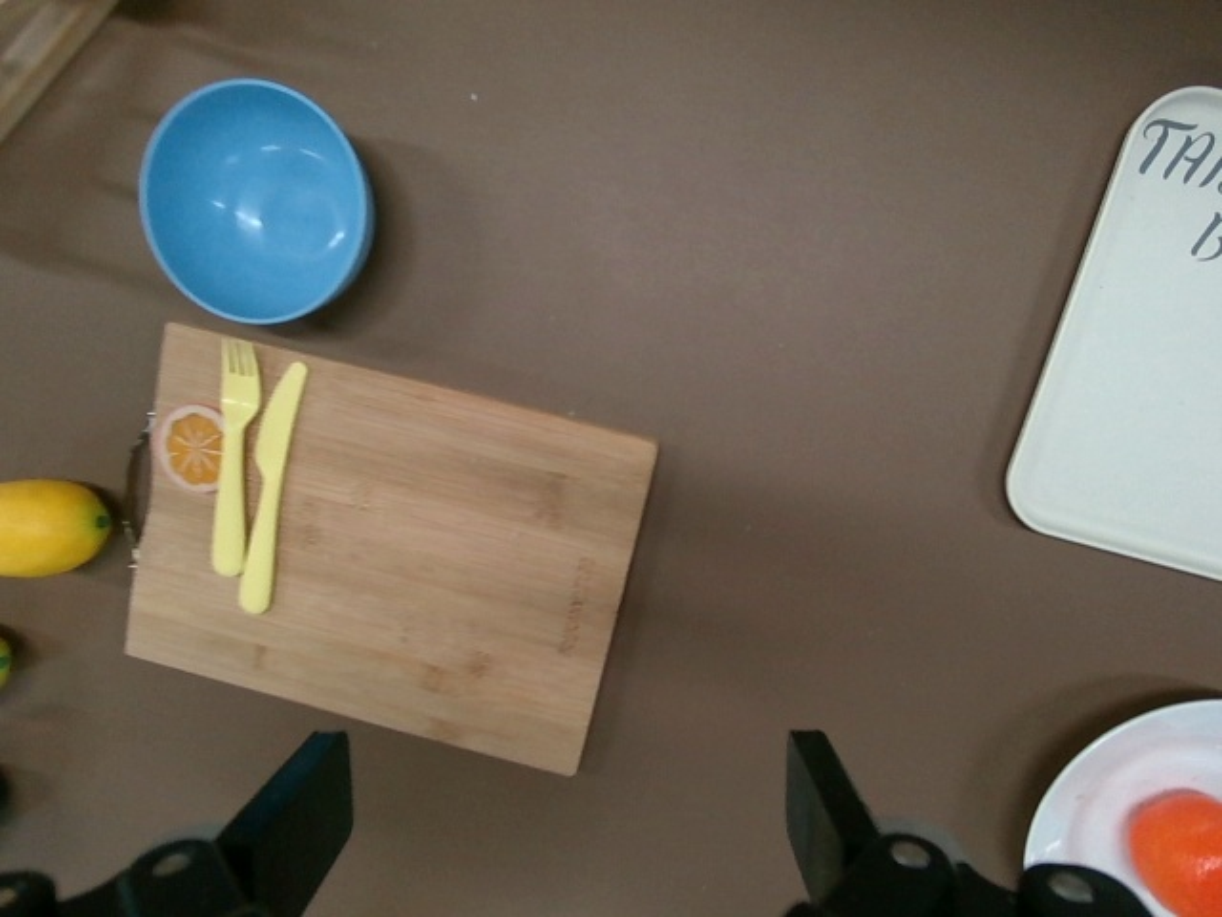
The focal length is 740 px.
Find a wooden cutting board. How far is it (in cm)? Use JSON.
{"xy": [461, 526], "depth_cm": 48.1}
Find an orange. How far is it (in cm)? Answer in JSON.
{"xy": [193, 428], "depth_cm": 48.4}
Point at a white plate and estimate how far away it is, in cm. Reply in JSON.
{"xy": [1169, 749], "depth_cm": 46.8}
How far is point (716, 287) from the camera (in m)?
0.459
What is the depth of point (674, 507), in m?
0.482
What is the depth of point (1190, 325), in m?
0.435
